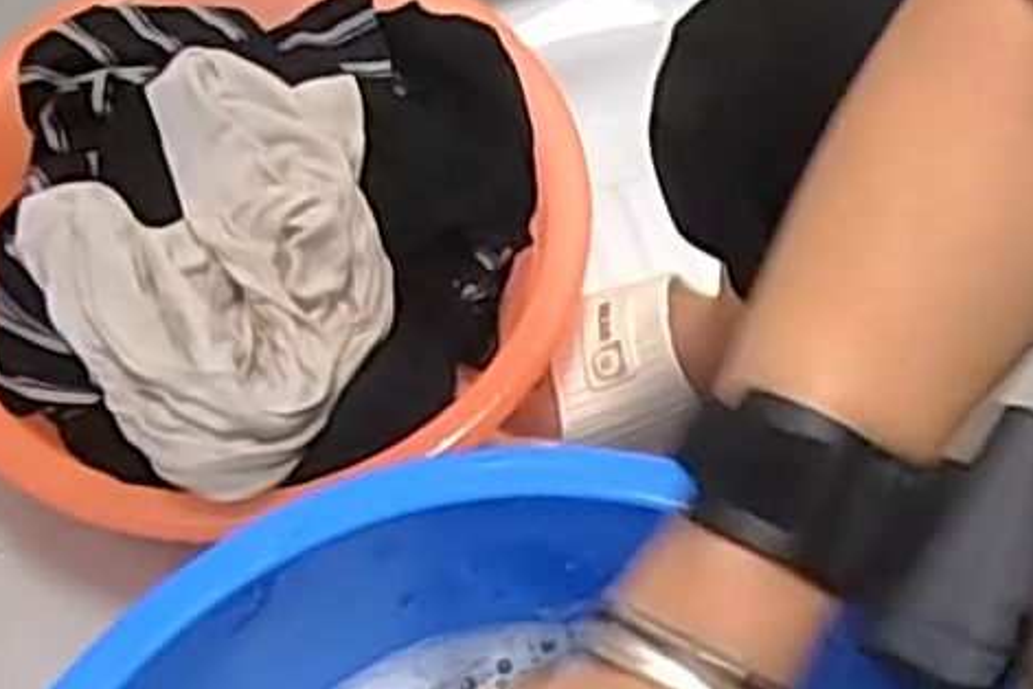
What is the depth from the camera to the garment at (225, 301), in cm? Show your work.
Edges: (69, 348), (357, 80)
True size across the view ~ 19.1 cm
Size in the image = sqrt((357 - 69)**2 + (348 - 80)**2) = 393 px
Focal length ~ 1410 px
Distance = focal length * true size / size in the image = 1410 * 19.1 / 393 = 68.5 cm
